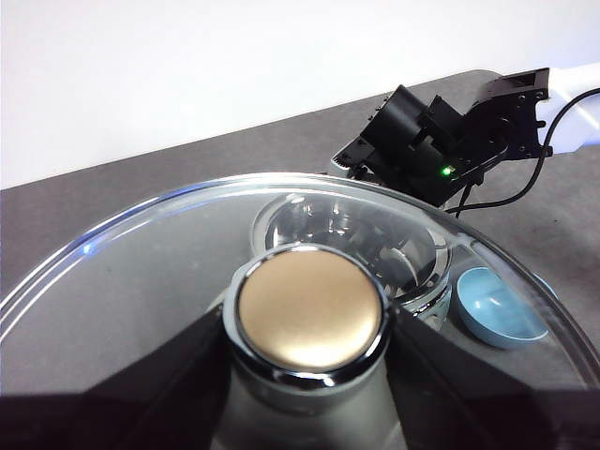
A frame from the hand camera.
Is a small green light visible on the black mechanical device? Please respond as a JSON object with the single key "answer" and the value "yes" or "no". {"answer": "yes"}
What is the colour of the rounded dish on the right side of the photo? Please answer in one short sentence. The dish is light blue.
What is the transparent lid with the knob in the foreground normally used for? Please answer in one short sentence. It is normally used to cover a pot or pan during cooking.
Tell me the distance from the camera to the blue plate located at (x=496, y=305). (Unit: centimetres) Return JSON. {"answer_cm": 53.3}
